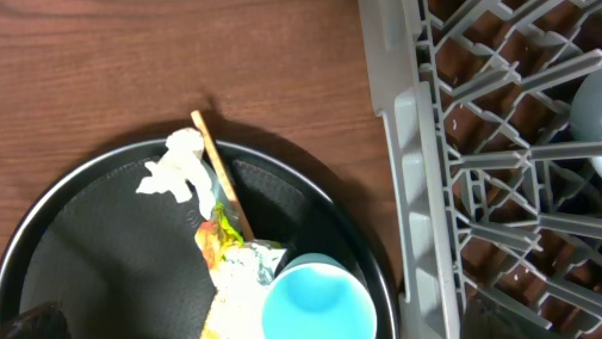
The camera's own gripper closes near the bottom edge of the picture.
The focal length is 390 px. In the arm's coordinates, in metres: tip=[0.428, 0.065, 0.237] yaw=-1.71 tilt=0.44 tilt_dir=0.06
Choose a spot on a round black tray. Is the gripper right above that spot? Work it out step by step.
Round black tray: at (103, 256)
Going straight down, the gripper lands at: (292, 231)
Error right in the picture ≈ -0.173 m
Error up in the picture ≈ -0.025 m
Picture right, in the arm's axes = (cos(yaw), sin(yaw)) = (cos(-1.71), sin(-1.71)) = (-0.139, -0.990)
Picture up, in the arm's axes = (-sin(yaw), cos(yaw)) = (0.990, -0.139)
Move = error right × picture right + error up × picture up = -0.173 × (-0.139, -0.990) + (-0.025) × (0.990, -0.139) = (-0.001, 0.175) m
Target = tip + move = (0.428, 0.065) + (-0.001, 0.175) = (0.427, 0.240) m
Length of the move = √((-0.001)² + 0.175²) = 0.175 m
Lined up (within 0.02 m)? 0.175 ≥ 0.02, so no
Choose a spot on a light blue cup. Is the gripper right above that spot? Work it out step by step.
Light blue cup: at (320, 315)
Going straight down, the gripper lands at: (292, 231)
Error right in the picture ≈ 0.024 m
Error up in the picture ≈ -0.067 m
Picture right, in the arm's axes = (cos(yaw), sin(yaw)) = (cos(-1.71), sin(-1.71)) = (-0.139, -0.990)
Picture up, in the arm's axes = (-sin(yaw), cos(yaw)) = (0.990, -0.139)
Move = error right × picture right + error up × picture up = 0.024 × (-0.139, -0.990) + (-0.067) × (0.990, -0.139) = (-0.070, -0.014) m
Target = tip + move = (0.428, 0.065) + (-0.070, -0.014) = (0.358, 0.051) m
Length of the move = √((-0.070)² + (-0.014)²) = 0.071 m
Lined up (within 0.02 m)? 0.071 ≥ 0.02, so no
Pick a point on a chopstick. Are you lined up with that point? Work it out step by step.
Chopstick: at (218, 167)
Going straight down, the gripper lands at: (292, 231)
Error right in the picture ≈ -0.059 m
Error up in the picture ≈ 0.053 m
Picture right, in the arm's axes = (cos(yaw), sin(yaw)) = (cos(-1.71), sin(-1.71)) = (-0.139, -0.990)
Picture up, in the arm's axes = (-sin(yaw), cos(yaw)) = (0.990, -0.139)
Move = error right × picture right + error up × picture up = -0.059 × (-0.139, -0.990) + 0.053 × (0.990, -0.139) = (0.061, 0.051) m
Target = tip + move = (0.428, 0.065) + (0.061, 0.051) = (0.489, 0.116) m
Length of the move = √(0.061² + 0.051²) = 0.080 m
Lined up (within 0.02 m)? 0.080 ≥ 0.02, so no
